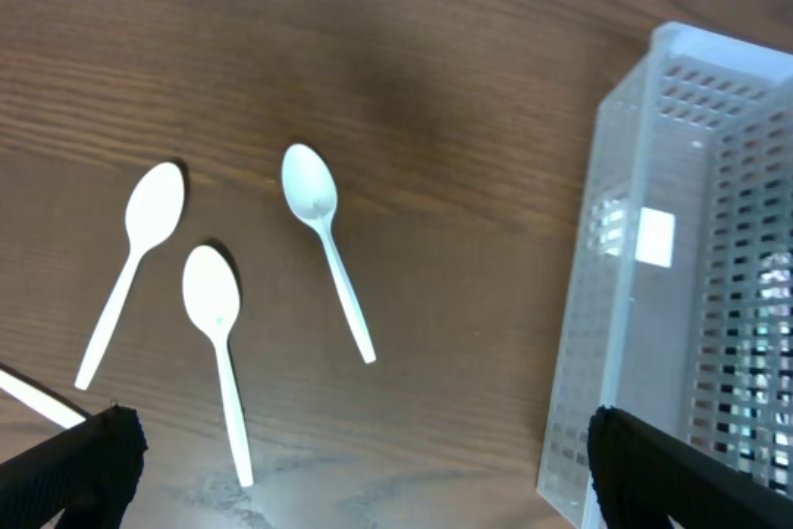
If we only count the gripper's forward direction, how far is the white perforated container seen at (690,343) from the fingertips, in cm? around 24.1cm
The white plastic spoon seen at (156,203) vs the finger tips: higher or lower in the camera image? higher
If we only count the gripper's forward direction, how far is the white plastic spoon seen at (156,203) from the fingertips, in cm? around 25.9cm
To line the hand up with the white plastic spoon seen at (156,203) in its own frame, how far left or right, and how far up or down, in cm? 14.9cm to the left, 3.9cm down
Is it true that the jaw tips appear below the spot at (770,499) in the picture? no
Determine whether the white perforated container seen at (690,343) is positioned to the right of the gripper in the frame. yes
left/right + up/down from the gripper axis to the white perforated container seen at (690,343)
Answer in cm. 26.3cm to the right, 14.8cm down
